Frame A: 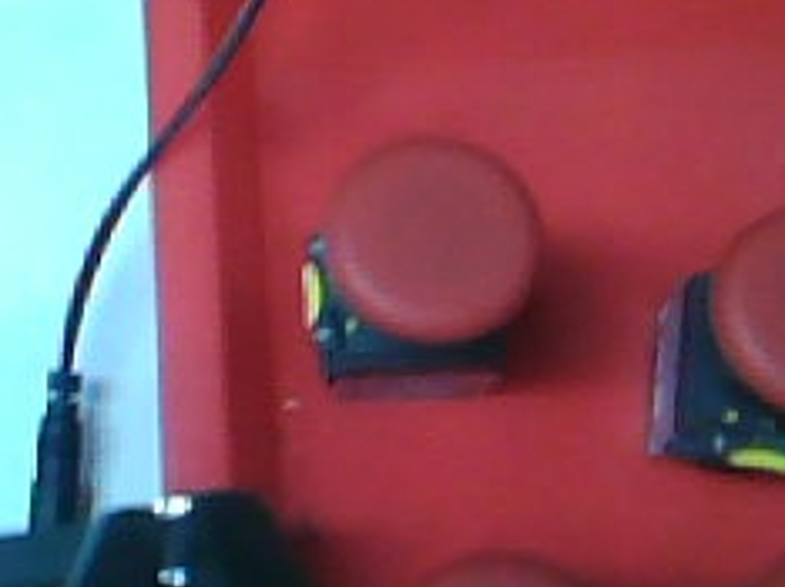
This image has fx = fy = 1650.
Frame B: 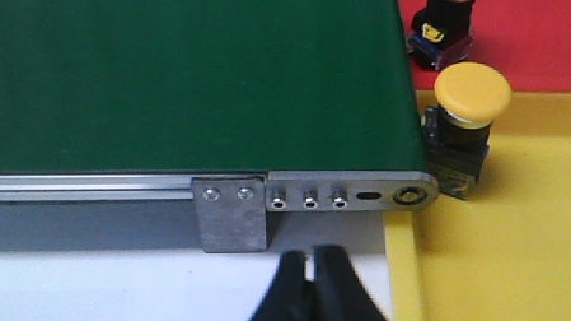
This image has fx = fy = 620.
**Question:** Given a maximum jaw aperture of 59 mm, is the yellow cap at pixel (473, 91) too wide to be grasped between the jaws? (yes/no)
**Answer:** No

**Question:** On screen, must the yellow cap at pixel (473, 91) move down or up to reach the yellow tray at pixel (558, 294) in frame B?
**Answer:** Down

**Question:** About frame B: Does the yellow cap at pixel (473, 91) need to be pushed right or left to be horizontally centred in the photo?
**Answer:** Left

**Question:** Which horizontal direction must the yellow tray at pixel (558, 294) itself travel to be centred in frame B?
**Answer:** Left

